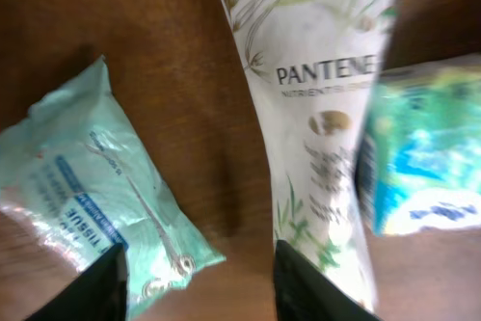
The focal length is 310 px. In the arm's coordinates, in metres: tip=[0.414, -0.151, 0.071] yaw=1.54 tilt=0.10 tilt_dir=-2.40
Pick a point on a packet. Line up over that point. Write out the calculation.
Packet: pixel (65, 173)
Going straight down, the gripper lands at: (210, 159)
Gap right in the picture: about -0.058 m
Gap up in the picture: about 0.009 m, after correcting for the viewing angle (in raw pixels, the point is below the landing spot)
Picture right, in the arm's axes = (cos(yaw), sin(yaw)) = (cos(1.54), sin(1.54)) = (0.031, 1.000)
Picture up, in the arm's axes = (-sin(yaw), cos(yaw)) = (-1.000, 0.031)
Move = gap right * picture right + gap up * picture up = -0.058 * (0.031, 1.000) + 0.009 * (-1.000, 0.031) = (-0.011, -0.058) m
Goal = tip + move = (0.414, -0.151) + (-0.011, -0.058) = (0.403, -0.209) m
Length of the move = sqrt((-0.011)^2 + (-0.058)^2) = 0.059 m
Already lined up (within 0.02 m)? 0.059 >= 0.02, so no
